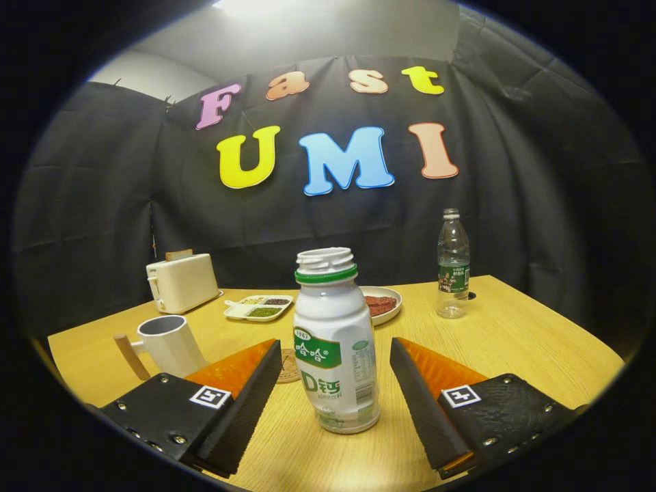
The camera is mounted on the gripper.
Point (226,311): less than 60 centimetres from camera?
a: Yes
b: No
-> a
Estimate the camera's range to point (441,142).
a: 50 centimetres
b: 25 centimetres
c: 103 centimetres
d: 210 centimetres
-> a
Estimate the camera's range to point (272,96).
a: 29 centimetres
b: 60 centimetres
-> b
